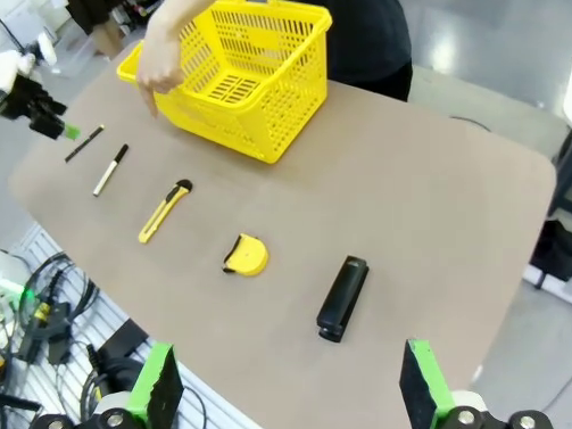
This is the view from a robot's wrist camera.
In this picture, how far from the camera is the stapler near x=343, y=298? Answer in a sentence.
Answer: In camera coordinates, the stapler near x=343, y=298 has a depth of 53.4 centimeters.
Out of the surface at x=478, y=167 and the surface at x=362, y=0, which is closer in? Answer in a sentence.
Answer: Between the surface at x=478, y=167 and the surface at x=362, y=0, the one that comes first in depth is the surface at x=478, y=167.
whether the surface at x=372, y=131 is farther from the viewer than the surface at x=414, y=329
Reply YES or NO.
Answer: YES
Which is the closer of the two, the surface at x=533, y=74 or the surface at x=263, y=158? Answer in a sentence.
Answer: The nearer to the camera, of the surface at x=533, y=74 and the surface at x=263, y=158, is the surface at x=263, y=158.
